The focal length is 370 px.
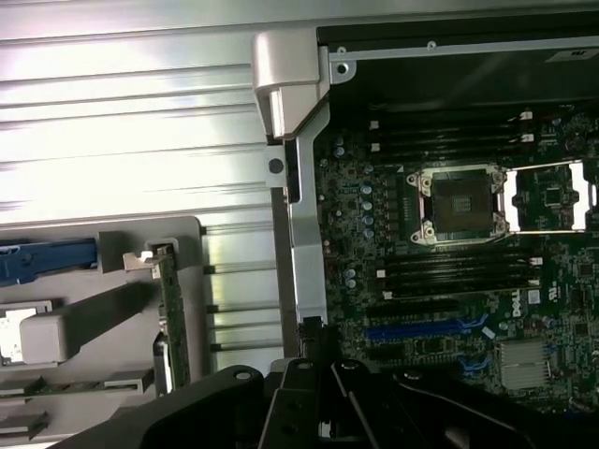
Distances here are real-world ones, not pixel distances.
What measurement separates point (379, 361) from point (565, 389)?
0.188 m

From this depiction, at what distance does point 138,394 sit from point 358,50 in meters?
0.343

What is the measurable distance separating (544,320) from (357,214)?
212 mm

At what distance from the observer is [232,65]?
36.2 cm

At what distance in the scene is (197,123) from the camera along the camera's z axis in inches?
14.37

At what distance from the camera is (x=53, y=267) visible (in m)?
0.267

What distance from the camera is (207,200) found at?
36.8cm

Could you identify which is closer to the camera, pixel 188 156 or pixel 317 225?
pixel 317 225

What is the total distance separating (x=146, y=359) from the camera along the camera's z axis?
36.5 cm

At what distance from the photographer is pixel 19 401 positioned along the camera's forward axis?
340 mm

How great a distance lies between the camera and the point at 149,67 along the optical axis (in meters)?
0.362

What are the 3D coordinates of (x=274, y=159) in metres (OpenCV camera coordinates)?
(-0.014, -0.041, 0.216)

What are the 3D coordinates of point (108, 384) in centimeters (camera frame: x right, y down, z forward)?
(-17.8, 14.6, 34.1)

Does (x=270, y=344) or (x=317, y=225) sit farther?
(x=270, y=344)

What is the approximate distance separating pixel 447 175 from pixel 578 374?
23.7 centimetres

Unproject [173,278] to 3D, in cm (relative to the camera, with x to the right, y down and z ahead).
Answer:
(-10.6, 4.2, 31.4)

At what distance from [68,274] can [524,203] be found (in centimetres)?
45.3

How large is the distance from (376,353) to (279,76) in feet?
0.883

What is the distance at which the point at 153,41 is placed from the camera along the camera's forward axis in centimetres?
36.1

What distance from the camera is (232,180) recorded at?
0.367 m

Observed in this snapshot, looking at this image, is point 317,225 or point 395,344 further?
point 395,344
